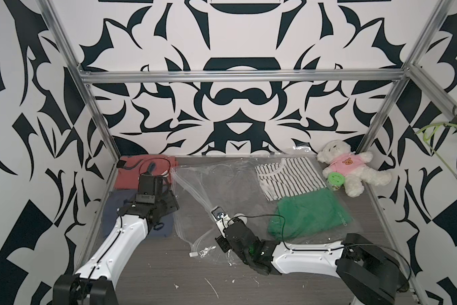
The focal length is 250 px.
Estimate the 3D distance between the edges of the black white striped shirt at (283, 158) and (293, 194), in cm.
19.5
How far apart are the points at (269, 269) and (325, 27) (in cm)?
77.5
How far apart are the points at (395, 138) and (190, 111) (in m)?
0.837
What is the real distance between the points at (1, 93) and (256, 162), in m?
0.901
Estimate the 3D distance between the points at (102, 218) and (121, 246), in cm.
53.0
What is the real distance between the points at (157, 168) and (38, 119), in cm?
47.8
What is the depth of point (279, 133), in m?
1.164
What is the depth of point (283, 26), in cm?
82.3
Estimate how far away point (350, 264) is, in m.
0.472
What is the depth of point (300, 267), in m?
0.571
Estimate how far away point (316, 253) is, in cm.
54.1
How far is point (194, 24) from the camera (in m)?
0.815
